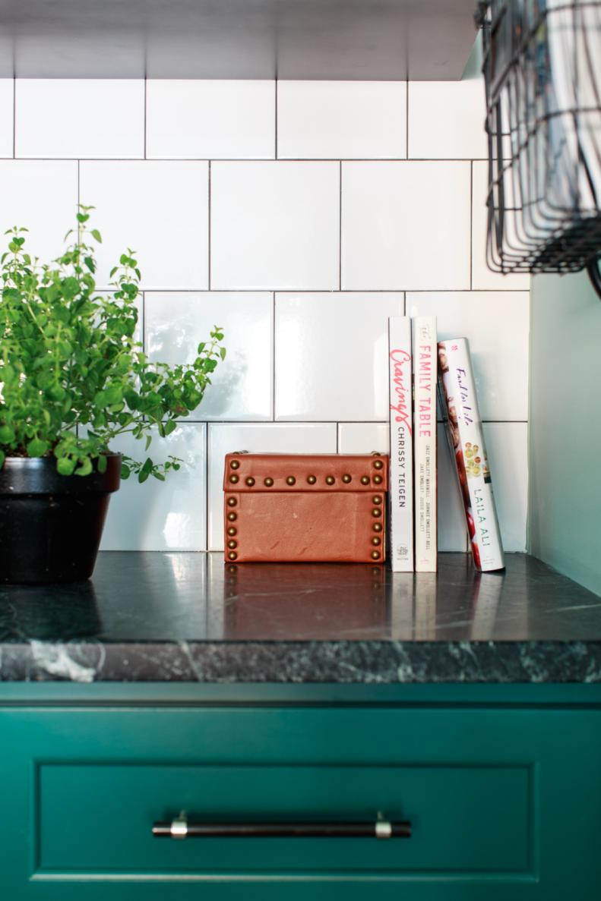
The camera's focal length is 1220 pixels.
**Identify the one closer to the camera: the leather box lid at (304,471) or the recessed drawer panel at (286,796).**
the recessed drawer panel

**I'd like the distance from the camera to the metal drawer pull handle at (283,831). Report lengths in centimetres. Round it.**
~98 centimetres

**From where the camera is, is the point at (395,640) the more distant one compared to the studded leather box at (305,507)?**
no

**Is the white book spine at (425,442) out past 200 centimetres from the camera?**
no

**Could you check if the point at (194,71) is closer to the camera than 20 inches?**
no

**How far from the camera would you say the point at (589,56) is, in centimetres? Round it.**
~93 centimetres

